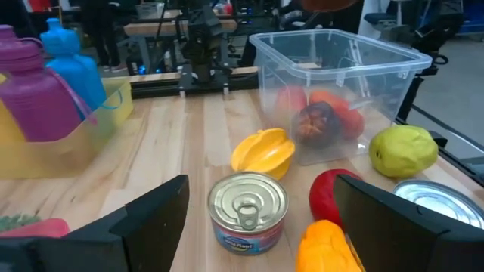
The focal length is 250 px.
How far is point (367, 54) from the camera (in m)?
0.41
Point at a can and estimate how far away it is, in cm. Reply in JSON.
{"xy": [247, 196], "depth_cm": 26.3}
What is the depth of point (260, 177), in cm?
28.0
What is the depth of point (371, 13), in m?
3.48
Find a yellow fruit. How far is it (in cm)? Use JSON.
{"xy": [404, 148], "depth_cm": 30.4}
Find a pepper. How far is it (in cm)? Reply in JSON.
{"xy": [325, 255], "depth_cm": 19.9}
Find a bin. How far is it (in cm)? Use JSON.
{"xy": [320, 71], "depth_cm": 28.2}
